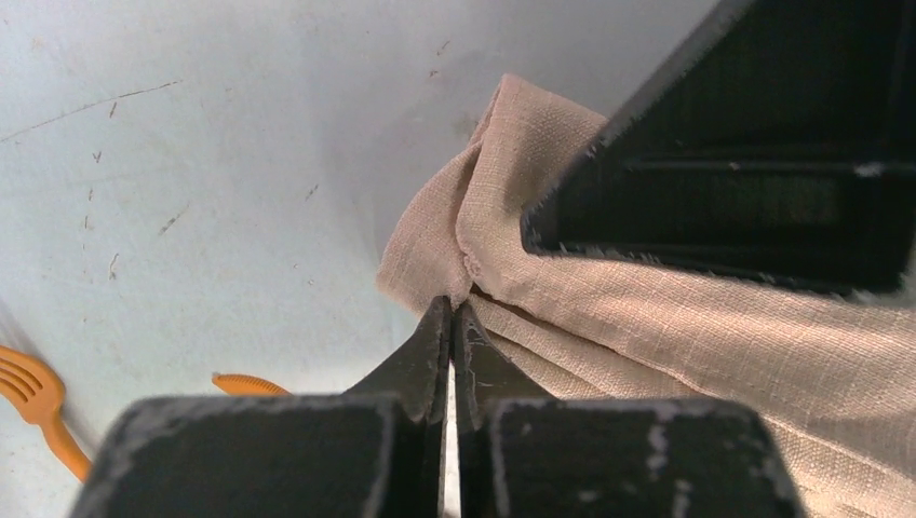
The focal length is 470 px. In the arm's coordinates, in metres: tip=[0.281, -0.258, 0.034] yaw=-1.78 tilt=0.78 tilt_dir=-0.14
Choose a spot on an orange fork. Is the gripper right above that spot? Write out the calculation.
Orange fork: at (29, 382)
Where the gripper would land: (460, 301)
Offset right in the image ~ -0.179 m
Offset up in the image ~ -0.036 m
Image right, in the arm's axes = (cos(yaw), sin(yaw)) = (cos(-1.78), sin(-1.78)) = (-0.208, -0.978)
Image up, in the arm's axes = (-sin(yaw), cos(yaw)) = (0.978, -0.208)
Move = offset right * image right + offset up * image up = -0.179 * (-0.208, -0.978) + (-0.036) * (0.978, -0.208) = (0.002, 0.183) m
Target = tip + move = (0.281, -0.258) + (0.002, 0.183) = (0.283, -0.075) m
Length of the move = sqrt(0.002**2 + 0.183**2) = 0.183 m
Lined up (within 0.02 m)? 0.183 >= 0.02, so no
